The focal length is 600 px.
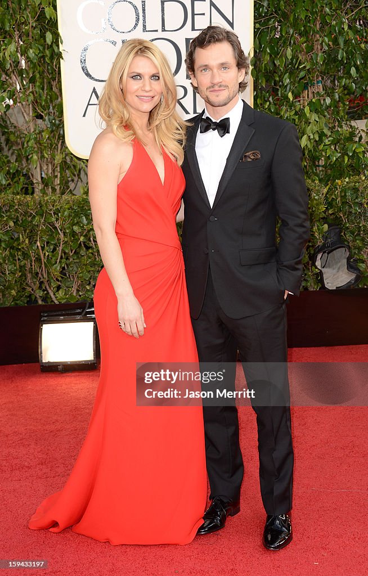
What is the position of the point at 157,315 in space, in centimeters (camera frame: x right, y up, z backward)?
(-9, -9, -207)

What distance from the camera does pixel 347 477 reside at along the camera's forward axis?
100 inches

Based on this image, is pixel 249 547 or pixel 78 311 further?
pixel 78 311

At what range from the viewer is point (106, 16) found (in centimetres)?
424

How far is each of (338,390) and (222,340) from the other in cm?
169

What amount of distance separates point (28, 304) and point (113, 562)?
3.06 meters

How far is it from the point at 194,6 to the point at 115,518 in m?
3.54

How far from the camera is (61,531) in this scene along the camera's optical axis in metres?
2.19

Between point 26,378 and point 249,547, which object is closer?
point 249,547

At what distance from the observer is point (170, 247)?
2082mm

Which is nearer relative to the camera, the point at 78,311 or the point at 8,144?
the point at 78,311

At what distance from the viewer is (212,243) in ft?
6.65

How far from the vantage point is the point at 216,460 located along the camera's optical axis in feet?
7.43

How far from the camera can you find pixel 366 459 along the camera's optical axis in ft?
8.86

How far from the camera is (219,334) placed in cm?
216

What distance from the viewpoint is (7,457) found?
112 inches

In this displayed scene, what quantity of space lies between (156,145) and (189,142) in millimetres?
123

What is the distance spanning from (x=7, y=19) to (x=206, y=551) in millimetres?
3871

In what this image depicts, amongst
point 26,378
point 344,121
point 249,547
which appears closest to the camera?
point 249,547

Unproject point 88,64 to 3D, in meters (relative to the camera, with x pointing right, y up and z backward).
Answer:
(-0.69, 1.61, -4.30)

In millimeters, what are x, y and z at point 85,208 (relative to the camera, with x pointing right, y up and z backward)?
(-706, 572, -4301)

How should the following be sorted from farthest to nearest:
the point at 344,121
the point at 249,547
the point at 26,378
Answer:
the point at 344,121
the point at 26,378
the point at 249,547

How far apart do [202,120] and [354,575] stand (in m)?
1.59
